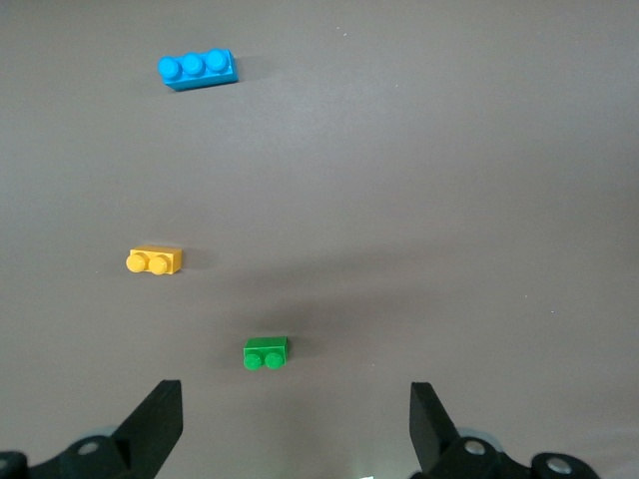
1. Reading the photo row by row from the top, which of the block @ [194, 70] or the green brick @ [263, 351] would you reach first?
the block
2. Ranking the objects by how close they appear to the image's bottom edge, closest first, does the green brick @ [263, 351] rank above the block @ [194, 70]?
yes
